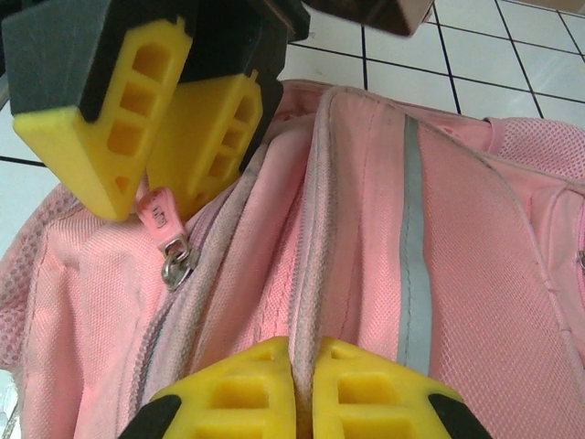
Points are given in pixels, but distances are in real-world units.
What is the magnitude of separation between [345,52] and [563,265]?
0.287m

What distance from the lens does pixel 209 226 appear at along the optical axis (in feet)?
0.421

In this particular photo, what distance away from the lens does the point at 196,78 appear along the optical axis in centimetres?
13.0

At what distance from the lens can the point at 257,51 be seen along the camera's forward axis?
0.123 m

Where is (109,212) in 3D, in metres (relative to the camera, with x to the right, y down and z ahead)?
(-0.055, -0.003, 0.107)

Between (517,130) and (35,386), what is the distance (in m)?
0.316

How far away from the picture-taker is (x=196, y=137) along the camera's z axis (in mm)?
128

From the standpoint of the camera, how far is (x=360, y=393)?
71 mm

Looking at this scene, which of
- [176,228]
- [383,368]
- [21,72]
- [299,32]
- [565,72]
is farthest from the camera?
[565,72]

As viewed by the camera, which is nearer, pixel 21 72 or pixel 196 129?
pixel 21 72

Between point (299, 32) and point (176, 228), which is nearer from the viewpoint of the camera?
point (176, 228)

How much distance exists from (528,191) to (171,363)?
9.62 inches

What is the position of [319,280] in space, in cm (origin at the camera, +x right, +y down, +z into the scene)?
(0.7, 1.5, 9.6)

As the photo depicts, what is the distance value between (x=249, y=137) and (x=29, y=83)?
0.225 feet

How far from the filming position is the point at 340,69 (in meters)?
0.367

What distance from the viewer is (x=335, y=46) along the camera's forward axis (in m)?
0.387

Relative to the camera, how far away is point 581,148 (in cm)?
25.5

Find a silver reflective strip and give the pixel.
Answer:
(411, 265)
